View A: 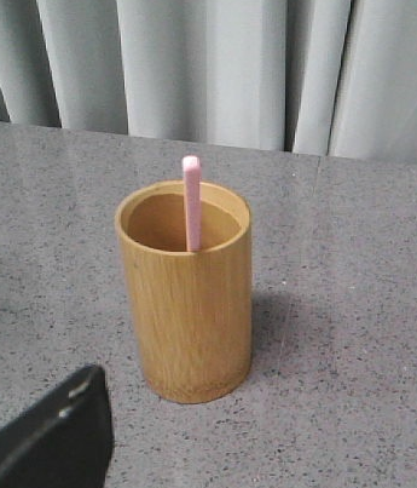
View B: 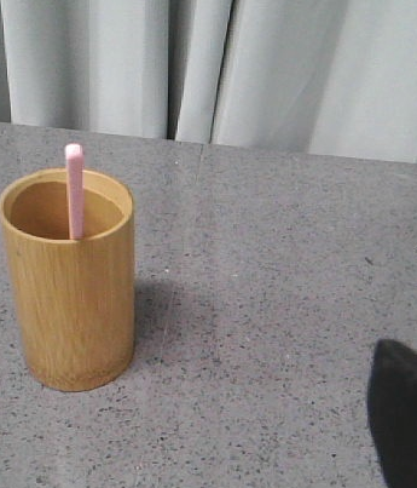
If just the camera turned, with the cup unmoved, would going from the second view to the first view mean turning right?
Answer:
no
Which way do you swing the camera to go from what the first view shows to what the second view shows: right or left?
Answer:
right
